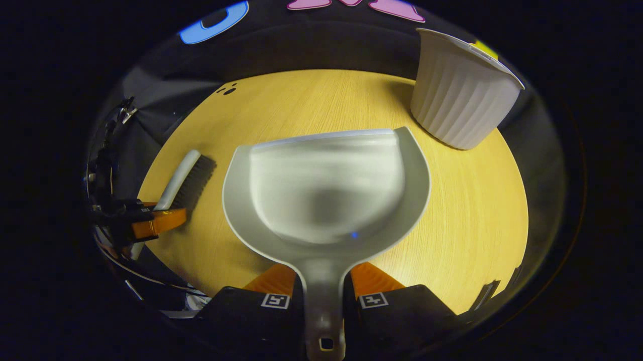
> Can you tell how far the dustpan at (326,195) is from the camera?
158 millimetres
> Can you tell how far point (280,196) is from the camera?
163 millimetres
> Can you tell how far point (354,78) is from the camera?
387 millimetres
